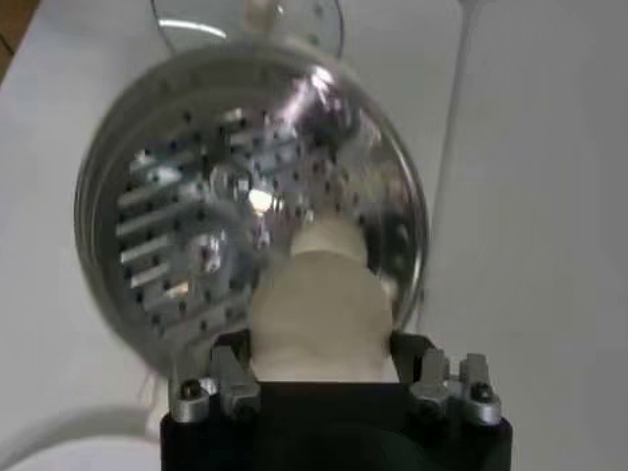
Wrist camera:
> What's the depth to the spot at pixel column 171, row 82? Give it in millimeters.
347 millimeters
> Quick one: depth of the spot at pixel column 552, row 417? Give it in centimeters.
41.8 centimeters
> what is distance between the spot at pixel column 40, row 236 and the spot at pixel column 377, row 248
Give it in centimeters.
36.9 centimeters
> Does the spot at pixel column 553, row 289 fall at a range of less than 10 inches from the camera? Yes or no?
no
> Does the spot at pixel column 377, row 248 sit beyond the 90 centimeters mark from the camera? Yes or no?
no
